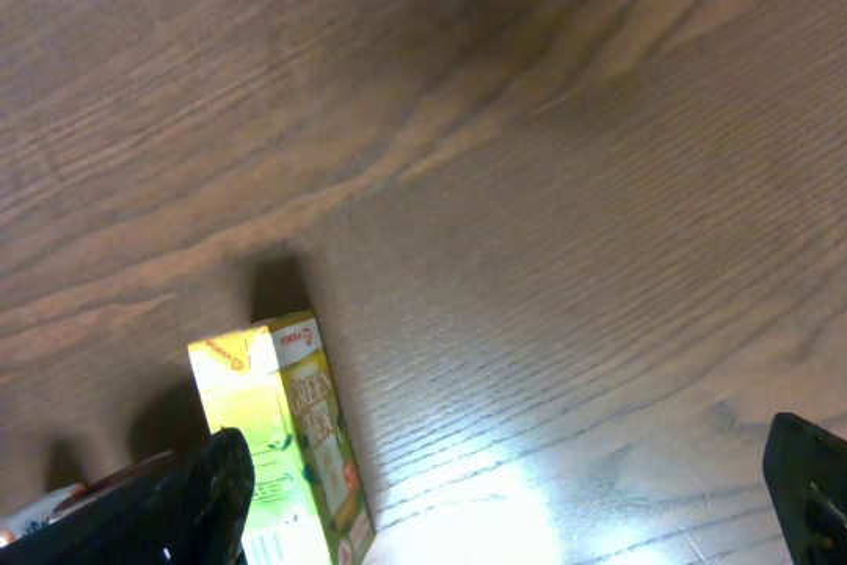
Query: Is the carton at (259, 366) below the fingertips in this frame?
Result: No.
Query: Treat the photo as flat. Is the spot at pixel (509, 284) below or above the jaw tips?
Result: In the photo, the spot at pixel (509, 284) is above the jaw tips.
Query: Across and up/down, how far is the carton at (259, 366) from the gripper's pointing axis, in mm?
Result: The gripper should go 104mm to the left and 55mm down.
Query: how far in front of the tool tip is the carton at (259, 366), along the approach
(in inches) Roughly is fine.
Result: Looks like 4in.
